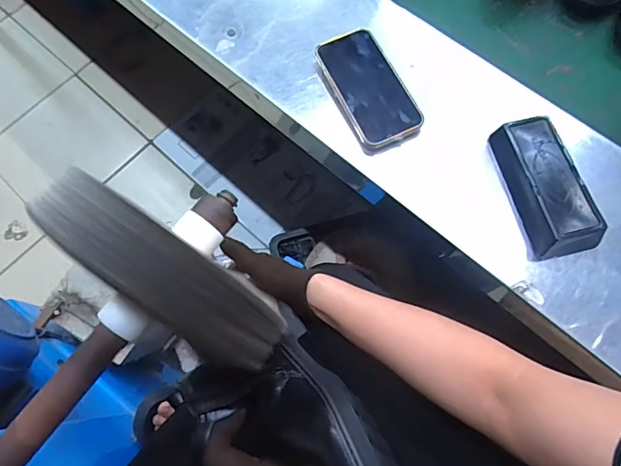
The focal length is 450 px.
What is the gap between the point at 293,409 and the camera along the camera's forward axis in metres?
0.426

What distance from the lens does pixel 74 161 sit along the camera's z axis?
4.500ft

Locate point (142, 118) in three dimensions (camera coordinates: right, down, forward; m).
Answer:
(-0.548, -0.373, 1.467)

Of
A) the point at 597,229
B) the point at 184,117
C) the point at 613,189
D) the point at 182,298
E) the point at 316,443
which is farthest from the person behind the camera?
the point at 184,117

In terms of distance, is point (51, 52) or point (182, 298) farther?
point (51, 52)

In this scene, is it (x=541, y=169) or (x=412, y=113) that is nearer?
(x=541, y=169)

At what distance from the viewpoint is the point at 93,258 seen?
12.52 inches

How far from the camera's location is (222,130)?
1.451 m

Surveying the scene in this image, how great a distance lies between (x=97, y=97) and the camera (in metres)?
1.500

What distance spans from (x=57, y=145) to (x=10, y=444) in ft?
4.076

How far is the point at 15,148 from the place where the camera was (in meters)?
1.438

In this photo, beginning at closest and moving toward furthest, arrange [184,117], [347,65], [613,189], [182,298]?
1. [182,298]
2. [613,189]
3. [347,65]
4. [184,117]

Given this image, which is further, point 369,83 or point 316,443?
point 369,83

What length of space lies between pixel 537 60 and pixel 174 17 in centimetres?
50.2

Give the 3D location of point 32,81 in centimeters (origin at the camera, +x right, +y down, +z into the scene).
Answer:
(-95.3, -52.0, 154.0)

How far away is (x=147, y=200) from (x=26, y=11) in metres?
0.944

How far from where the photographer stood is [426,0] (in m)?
0.637

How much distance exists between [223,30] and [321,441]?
53.6 centimetres

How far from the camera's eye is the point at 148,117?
1.470 meters

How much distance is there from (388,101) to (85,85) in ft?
4.389

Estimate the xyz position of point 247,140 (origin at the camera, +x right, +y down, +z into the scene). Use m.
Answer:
(-0.196, -0.291, 1.410)

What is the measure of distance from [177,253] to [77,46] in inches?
62.31

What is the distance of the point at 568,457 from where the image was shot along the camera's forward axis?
0.961 ft
